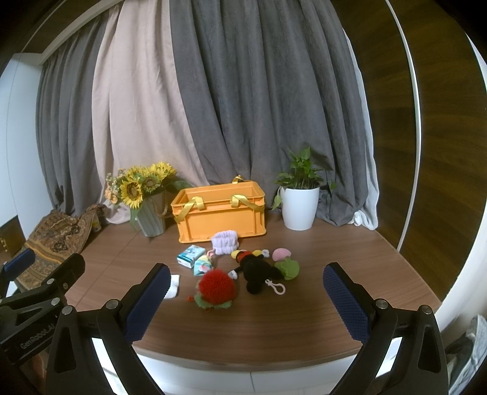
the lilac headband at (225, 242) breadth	7.7 centimetres
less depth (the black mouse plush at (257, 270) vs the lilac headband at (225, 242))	the black mouse plush
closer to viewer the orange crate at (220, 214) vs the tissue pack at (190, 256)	the tissue pack
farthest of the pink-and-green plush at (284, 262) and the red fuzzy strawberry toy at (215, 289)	the pink-and-green plush
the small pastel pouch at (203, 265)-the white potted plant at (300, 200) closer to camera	the small pastel pouch
